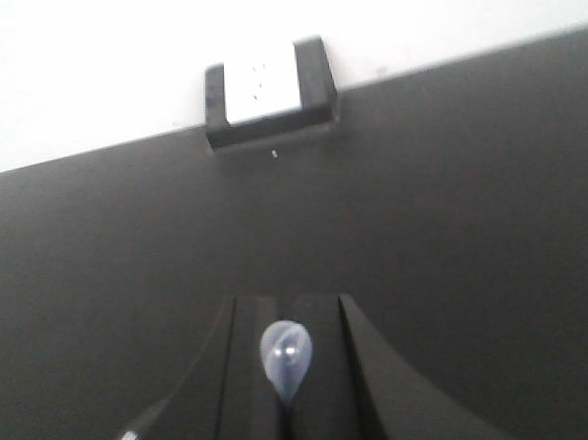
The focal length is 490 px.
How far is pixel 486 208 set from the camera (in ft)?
1.119

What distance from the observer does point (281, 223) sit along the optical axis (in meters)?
0.398

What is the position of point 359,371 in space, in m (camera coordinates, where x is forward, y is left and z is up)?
(0.088, -0.012, -0.027)

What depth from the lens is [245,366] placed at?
0.091 m

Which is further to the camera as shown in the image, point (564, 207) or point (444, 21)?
point (444, 21)

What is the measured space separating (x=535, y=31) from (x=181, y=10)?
38.4 cm

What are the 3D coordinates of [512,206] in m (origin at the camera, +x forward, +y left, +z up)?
(0.335, -0.147, 0.010)

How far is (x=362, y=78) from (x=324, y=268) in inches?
12.38

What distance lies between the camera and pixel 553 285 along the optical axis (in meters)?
0.273

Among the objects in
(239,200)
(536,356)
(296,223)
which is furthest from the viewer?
(239,200)

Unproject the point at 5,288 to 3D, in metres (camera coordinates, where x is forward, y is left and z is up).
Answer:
(0.438, 0.256, -0.061)

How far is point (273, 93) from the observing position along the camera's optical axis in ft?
1.732

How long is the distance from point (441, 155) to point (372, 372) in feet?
1.154

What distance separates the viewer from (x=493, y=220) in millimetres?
329

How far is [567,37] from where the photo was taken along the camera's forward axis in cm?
51.6

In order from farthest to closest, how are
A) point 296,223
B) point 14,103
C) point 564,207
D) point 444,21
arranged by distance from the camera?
point 14,103 → point 444,21 → point 296,223 → point 564,207

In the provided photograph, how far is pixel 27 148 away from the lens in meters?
0.671

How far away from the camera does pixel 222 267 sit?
1.224 feet

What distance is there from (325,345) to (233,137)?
462 mm

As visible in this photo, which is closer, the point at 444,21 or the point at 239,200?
the point at 239,200

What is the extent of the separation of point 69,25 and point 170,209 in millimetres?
273

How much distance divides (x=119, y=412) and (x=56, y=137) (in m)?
0.484

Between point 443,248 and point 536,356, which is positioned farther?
point 443,248
